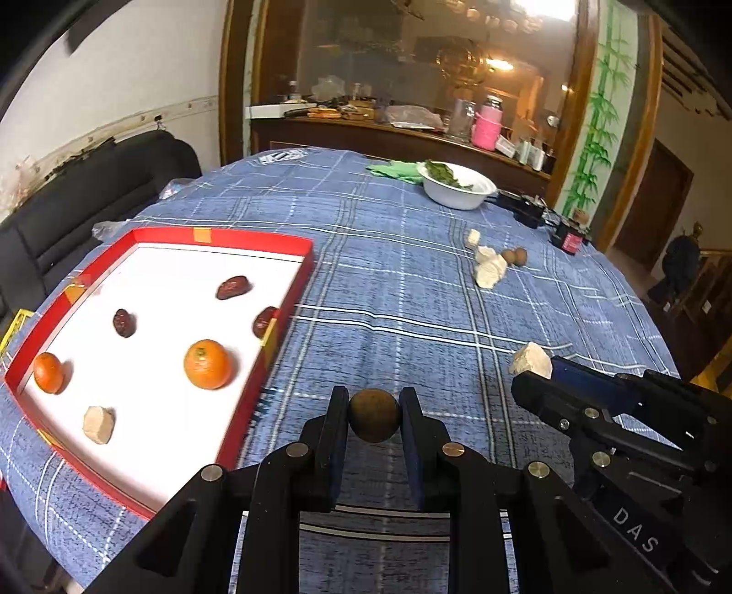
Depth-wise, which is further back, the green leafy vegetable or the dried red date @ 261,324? green leafy vegetable
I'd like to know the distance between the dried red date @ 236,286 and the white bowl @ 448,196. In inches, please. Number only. 14.8
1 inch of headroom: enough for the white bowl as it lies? No.
